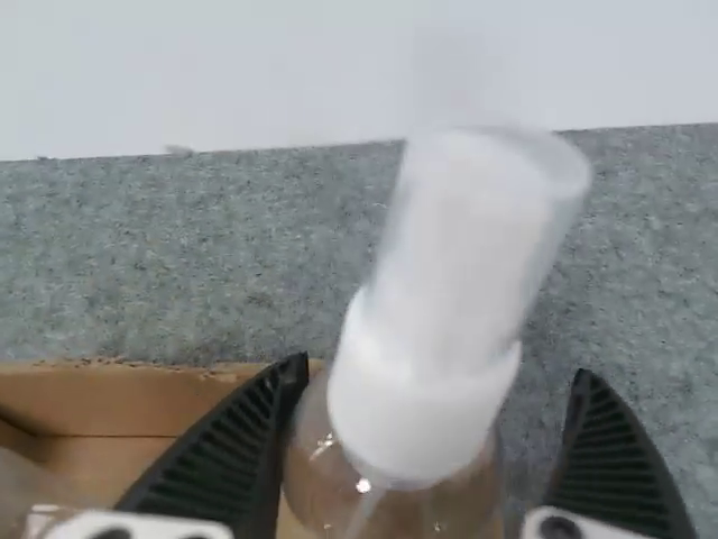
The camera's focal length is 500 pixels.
Camera distance of the surface at (x=286, y=130)? (in millimetres)
=> Judging by eye, the surface at (x=286, y=130) is 412 mm from the camera.
Depth estimate for the surface at (x=215, y=249), please. (in millimetres)
=> From where the picture was taken, the surface at (x=215, y=249) is about 355 mm away.
What's the spatial distance between the surface at (x=313, y=91) and the surface at (x=89, y=88)? (in millimetres)
=> The surface at (x=313, y=91) and the surface at (x=89, y=88) sit about 163 mm from each other.
Less than 900 mm from the camera: is that where the surface at (x=313, y=91) is? (Y/N)
=> Y
Tell me the distance from the viewpoint to the surface at (x=135, y=103). (in millimetres)
=> The surface at (x=135, y=103) lies at roughly 382 mm from the camera.
